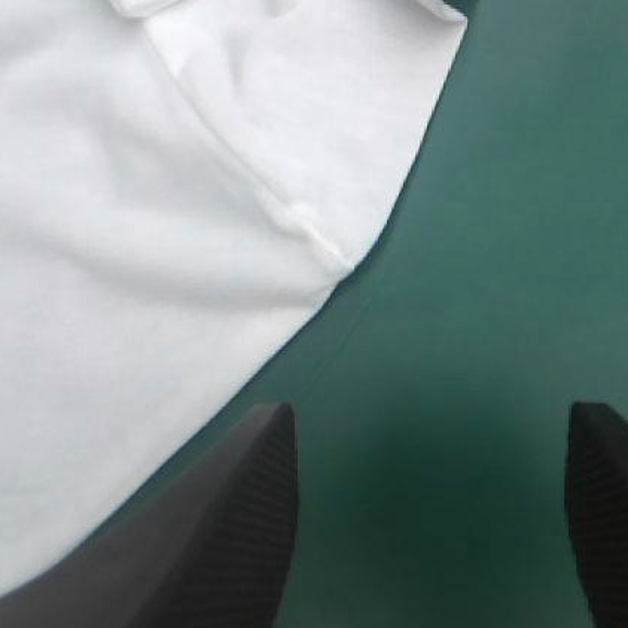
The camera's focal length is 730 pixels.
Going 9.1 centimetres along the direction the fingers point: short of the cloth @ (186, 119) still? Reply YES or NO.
YES

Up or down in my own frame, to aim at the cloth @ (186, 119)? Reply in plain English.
Going by the hand-eye camera, the hand must shift toward the cloth @ (186, 119) up.

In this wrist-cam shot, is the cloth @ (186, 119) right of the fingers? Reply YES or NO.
NO

